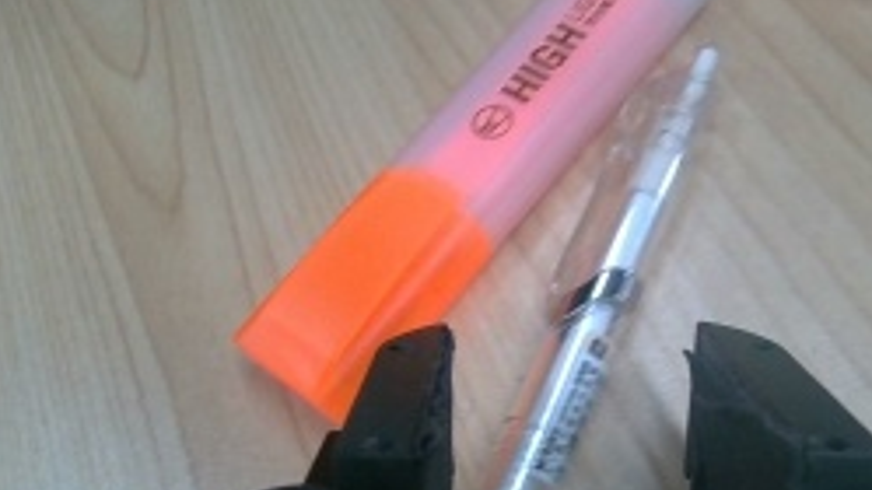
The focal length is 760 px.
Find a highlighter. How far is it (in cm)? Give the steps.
Pixel: (386, 271)
Edge pixels: (445, 107), (542, 193)
Size in the image = √((542 - 445)² + (193 - 107)²) = 130 px
Actual size ≈ 2.3 cm
Distance = focal length × actual size / size in the image = 760 × 2.3 / 130 = 13.4 cm
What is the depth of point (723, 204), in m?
0.14
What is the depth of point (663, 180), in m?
0.13
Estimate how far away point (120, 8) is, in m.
0.17
